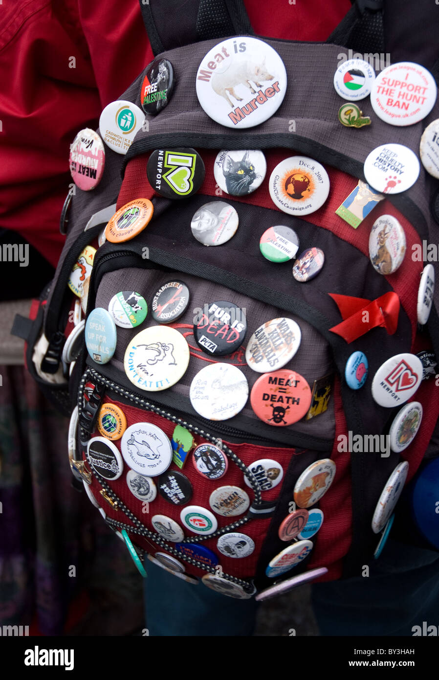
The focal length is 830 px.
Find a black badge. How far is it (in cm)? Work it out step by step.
Position in the image: (175, 172)
Edge pixels: (146, 170), (204, 174)
Size in the image = sqrt((204 - 146)^2 + (174 - 170)^2) = 58 px
Physical size ≈ 3.8 cm
Distance = focal length * physical size / size in the image = 830 * 3.8 / 58 = 54.4 cm
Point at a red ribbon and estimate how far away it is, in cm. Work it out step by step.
Position in the image: (365, 315)
Edge pixels: (329, 328), (399, 309)
Size in the image = sqrt((399 - 329)^2 + (328 - 309)^2) = 73 px
Physical size ≈ 4.5 cm
Distance = focal length * physical size / size in the image = 830 * 4.5 / 73 = 51.2 cm
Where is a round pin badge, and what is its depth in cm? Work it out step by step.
Position in the image: (241, 82)
Edge pixels: (212, 119), (270, 46)
Size in the image = sqrt((270 - 212)^2 + (119 - 46)^2) = 93 px
Physical size ≈ 5.9 cm
Distance = focal length * physical size / size in the image = 830 * 5.9 / 93 = 52.7 cm
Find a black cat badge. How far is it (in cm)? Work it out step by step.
Position in the image: (239, 171)
Edge pixels: (214, 174), (266, 167)
Size in the image = sqrt((266 - 214)^2 + (174 - 167)^2) = 52 px
Physical size ≈ 3.4 cm
Distance = focal length * physical size / size in the image = 830 * 3.4 / 52 = 54.3 cm
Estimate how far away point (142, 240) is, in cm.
55.2
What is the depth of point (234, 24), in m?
0.537
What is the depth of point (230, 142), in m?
0.531
